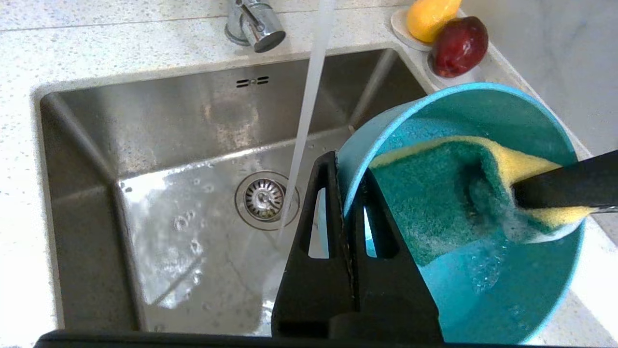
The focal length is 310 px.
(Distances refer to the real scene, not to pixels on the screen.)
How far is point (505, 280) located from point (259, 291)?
40.0 cm

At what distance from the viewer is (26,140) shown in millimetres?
312

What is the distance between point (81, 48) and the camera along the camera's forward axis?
376 millimetres

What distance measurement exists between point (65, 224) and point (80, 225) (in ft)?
0.125

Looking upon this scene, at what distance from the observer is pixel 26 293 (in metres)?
0.247

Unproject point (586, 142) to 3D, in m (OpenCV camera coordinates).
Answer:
(0.384, -0.049, 0.429)

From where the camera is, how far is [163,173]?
21.46 inches

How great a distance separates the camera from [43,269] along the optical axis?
0.848ft

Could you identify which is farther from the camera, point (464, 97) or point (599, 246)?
point (599, 246)

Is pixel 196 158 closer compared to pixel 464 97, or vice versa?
pixel 464 97

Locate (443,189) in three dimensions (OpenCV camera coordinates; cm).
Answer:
(7.2, 0.6, 16.8)

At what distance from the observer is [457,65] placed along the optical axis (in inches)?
17.38

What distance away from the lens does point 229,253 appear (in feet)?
1.713

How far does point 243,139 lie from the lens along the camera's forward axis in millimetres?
562

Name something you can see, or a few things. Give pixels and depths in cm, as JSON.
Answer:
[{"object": "sponge", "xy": [449, 203], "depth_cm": 16.8}]

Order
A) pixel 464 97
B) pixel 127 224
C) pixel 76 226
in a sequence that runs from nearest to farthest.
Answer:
pixel 464 97 → pixel 76 226 → pixel 127 224

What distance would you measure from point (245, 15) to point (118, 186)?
349 mm

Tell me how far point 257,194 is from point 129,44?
30.1 centimetres
